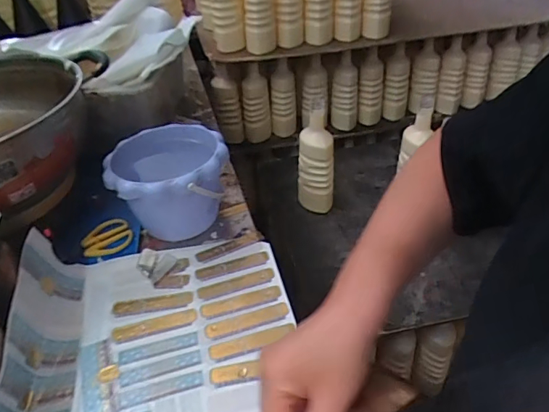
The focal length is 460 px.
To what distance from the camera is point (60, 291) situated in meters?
0.536

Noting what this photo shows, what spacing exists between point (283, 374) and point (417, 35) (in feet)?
4.481

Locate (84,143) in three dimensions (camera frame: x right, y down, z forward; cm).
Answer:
(-27.1, -9.0, 65.6)

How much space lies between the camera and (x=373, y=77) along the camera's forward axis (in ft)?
4.718

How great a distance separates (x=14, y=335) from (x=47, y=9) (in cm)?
91.6

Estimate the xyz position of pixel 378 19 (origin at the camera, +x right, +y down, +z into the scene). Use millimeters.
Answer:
(311, -553, 1366)

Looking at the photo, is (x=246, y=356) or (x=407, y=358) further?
(x=407, y=358)

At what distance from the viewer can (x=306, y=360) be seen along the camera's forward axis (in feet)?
1.074

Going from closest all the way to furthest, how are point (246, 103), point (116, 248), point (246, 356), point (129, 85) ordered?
point (246, 356) → point (116, 248) → point (129, 85) → point (246, 103)

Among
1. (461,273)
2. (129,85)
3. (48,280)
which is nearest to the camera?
(48,280)

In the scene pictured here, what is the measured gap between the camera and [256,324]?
50.4cm

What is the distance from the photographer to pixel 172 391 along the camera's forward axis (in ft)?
1.468

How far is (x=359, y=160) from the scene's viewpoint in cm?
131.8

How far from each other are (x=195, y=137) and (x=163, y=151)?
0.058 meters

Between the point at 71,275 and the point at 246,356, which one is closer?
the point at 246,356

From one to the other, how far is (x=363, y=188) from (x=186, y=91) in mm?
500

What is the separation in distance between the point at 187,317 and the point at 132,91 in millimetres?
359

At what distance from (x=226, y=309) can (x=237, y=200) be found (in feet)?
0.687

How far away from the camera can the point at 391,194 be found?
43.3 cm

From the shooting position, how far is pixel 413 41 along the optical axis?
1403 mm

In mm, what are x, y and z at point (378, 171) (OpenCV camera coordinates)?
(278, -92, 1231)

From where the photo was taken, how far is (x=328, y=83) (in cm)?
144.8
